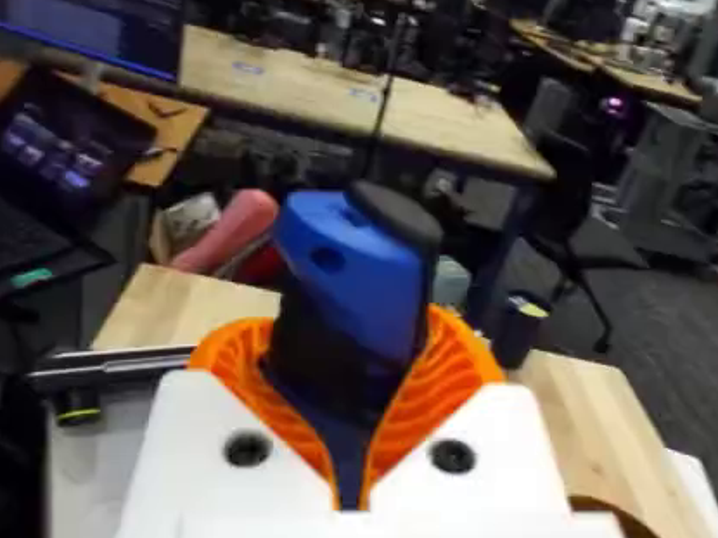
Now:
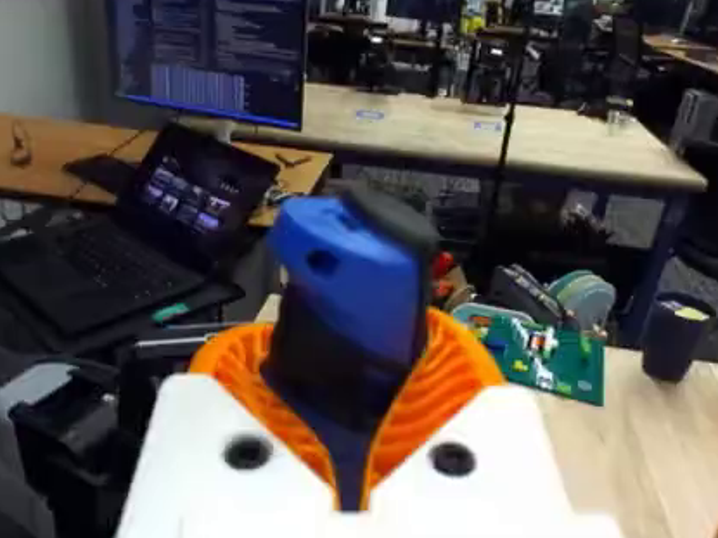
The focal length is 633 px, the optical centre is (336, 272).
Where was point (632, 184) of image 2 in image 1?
[490, 168]
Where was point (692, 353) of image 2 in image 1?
[530, 343]
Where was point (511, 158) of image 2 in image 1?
[386, 133]
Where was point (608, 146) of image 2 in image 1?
[473, 129]
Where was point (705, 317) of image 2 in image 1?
[543, 314]
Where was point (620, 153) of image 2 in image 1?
[483, 137]
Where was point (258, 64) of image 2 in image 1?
[136, 7]
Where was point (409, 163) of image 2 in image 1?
[286, 125]
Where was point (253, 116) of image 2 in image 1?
[125, 62]
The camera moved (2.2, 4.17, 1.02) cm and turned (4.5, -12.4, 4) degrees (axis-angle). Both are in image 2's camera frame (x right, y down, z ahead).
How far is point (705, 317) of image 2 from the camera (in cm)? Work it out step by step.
Same point in image 1: (543, 314)
Lens distortion: small
Without the rotation = (543, 314) rotated by (-4.5, 12.4, -4) degrees = (716, 350)
Disparity in y = 350 - 317 = 33 px
Pixels from centre = 350 - 272 = 78 px
Depth = (focal length × move down - pixels from centre × move ahead) / disparity = (633 × 4.17 - 78 × 1.02) / 33 = (2639.61 - 79.56) / 33 = 2560.05 / 33 = 77.6 cm
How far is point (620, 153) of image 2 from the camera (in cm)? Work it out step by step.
Same point in image 1: (483, 137)
Lens distortion: small
Without the rotation = (483, 137) rotated by (-4.5, 12.4, -4) degrees = (625, 165)
Disparity in y = 165 - 153 = 12 px
Pixels from centre = 165 - 272 = -107 px
Depth = (focal length × move down - pixels from centre × move ahead) / disparity = (633 × 4.17 - (-107) × 1.02) / 12 = (2639.61 - (-109.14)) / 12 = 2748.75 / 12 = 229.1 cm
